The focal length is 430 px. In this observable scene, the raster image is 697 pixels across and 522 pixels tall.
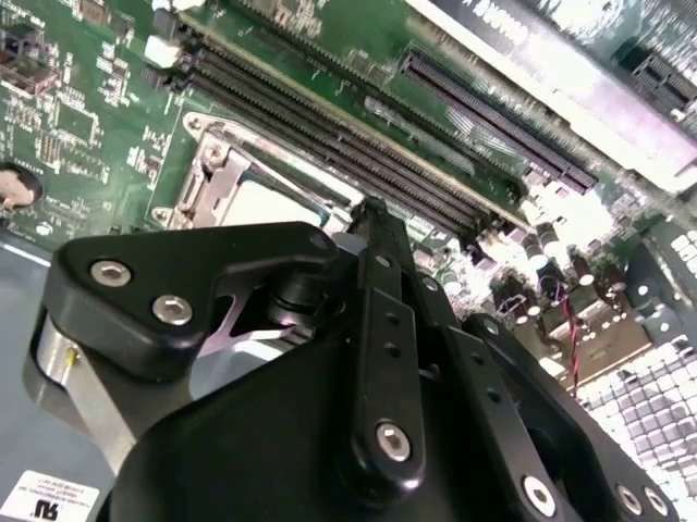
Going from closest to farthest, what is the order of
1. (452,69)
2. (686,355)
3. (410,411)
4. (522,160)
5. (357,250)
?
(410,411), (357,250), (452,69), (522,160), (686,355)

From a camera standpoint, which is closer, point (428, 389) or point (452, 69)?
point (428, 389)

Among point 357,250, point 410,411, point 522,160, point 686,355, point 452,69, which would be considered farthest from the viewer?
point 686,355

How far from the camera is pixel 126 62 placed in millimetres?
166

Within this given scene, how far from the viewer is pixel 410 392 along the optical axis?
0.248 ft

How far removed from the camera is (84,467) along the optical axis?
188 millimetres

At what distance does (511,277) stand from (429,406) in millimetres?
149

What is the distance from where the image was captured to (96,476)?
188 millimetres

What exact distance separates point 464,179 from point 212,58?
10.2cm

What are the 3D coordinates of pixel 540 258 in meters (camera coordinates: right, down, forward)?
(0.089, 0.000, 0.197)

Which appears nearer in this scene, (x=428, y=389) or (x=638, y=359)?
(x=428, y=389)

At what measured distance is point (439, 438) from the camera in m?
0.078

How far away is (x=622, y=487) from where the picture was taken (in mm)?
81

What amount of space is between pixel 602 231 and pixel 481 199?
0.081 metres

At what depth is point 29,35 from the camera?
161mm

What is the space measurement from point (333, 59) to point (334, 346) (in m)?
0.114

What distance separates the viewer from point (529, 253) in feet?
0.655

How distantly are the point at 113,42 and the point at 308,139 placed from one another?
8.1 centimetres

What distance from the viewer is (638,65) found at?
0.460 ft

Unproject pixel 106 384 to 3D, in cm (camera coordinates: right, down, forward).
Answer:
(-3.9, 2.1, 6.9)

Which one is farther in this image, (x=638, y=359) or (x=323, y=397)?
(x=638, y=359)

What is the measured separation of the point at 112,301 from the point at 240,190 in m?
0.126

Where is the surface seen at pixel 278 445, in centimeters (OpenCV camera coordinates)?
(-1.0, 2.8, 6.4)
